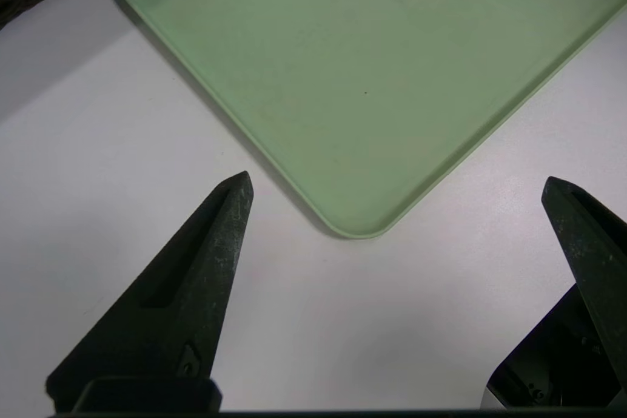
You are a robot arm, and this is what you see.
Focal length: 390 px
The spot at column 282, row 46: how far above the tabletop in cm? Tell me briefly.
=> Its height is 0.0 cm.
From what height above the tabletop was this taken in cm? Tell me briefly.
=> The camera is at 28.9 cm.
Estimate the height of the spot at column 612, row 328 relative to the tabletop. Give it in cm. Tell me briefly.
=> Its height is 21.0 cm.
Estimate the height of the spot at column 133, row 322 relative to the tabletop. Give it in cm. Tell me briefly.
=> Its height is 20.8 cm.
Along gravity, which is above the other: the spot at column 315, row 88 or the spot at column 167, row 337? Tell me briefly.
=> The spot at column 167, row 337 is higher.
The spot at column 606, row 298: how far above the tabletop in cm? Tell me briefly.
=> It's 20.8 cm up.
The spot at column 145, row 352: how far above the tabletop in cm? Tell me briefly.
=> It's 21.4 cm up.
